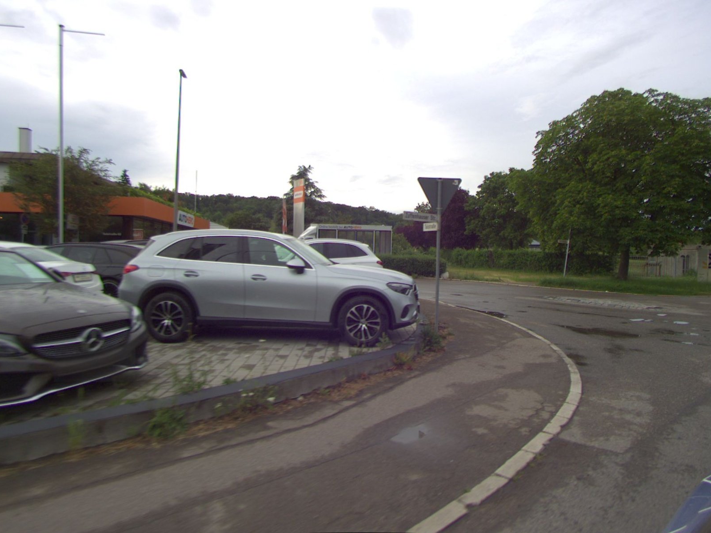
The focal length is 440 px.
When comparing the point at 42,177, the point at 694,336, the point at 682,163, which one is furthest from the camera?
the point at 42,177

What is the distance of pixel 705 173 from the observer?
2087 cm

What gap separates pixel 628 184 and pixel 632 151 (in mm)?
1590

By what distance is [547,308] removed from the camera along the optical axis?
12735 mm

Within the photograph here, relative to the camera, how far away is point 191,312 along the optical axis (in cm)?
650

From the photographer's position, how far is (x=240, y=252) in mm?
6565

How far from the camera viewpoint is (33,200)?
25392 millimetres

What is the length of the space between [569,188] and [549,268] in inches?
772

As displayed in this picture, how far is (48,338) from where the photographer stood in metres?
3.82

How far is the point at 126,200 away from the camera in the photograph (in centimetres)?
3018

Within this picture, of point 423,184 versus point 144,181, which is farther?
point 144,181

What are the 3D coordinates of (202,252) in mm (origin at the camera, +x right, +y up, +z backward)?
(-2283, 204, -6642)

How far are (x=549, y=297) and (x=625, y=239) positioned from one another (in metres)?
8.10

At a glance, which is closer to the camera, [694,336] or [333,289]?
[333,289]

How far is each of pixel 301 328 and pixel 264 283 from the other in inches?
54.9

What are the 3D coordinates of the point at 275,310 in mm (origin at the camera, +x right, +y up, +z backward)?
(-1156, -610, -6391)

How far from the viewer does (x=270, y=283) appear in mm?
6392

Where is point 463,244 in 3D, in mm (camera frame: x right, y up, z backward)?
(13049, 2546, -53025)

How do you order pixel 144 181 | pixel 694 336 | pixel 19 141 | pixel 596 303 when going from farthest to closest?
1. pixel 144 181
2. pixel 19 141
3. pixel 596 303
4. pixel 694 336

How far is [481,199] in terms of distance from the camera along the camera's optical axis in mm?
52423

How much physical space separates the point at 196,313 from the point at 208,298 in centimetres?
33

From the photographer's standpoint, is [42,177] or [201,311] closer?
[201,311]

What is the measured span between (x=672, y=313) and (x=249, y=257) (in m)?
12.0
